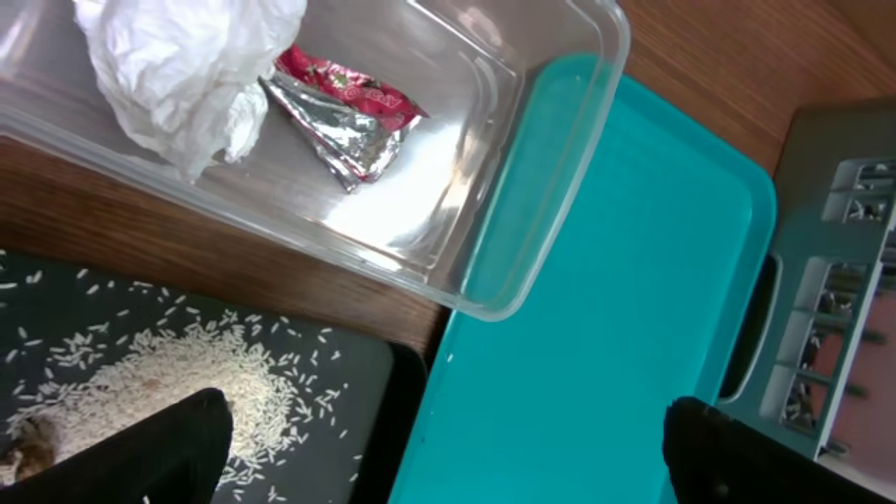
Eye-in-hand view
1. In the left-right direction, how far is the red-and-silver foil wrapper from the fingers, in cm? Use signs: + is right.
-7.1
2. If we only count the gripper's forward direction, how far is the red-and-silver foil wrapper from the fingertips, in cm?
19.8
